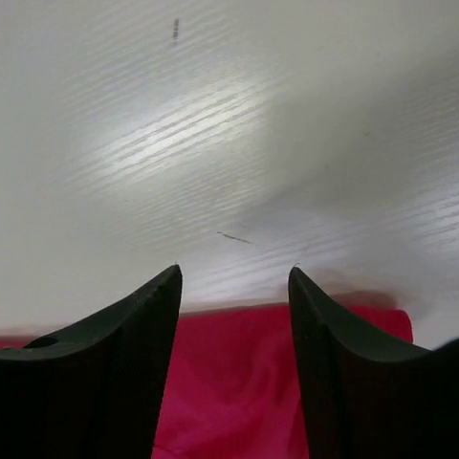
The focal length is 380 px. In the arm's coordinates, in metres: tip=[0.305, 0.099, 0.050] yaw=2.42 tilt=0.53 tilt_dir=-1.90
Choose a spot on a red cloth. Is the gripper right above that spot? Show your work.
Red cloth: pixel (230, 406)
Going straight down, the gripper lands at: (253, 237)
Error right in the image: about -0.007 m
Error up in the image: about -0.089 m
Image right, in the arm's axes = (cos(yaw), sin(yaw)) = (cos(2.42), sin(2.42)) = (-0.751, 0.661)
Image up, in the arm's axes = (-sin(yaw), cos(yaw)) = (-0.661, -0.751)
Move = error right * image right + error up * image up = -0.007 * (-0.751, 0.661) + (-0.089) * (-0.661, -0.751) = (0.064, 0.062) m
Goal = tip + move = (0.305, 0.099) + (0.064, 0.062) = (0.369, 0.161) m
Length of the move = sqrt(0.064^2 + 0.062^2) = 0.089 m
Lined up (within 0.02 m)? 0.089 >= 0.02, so no
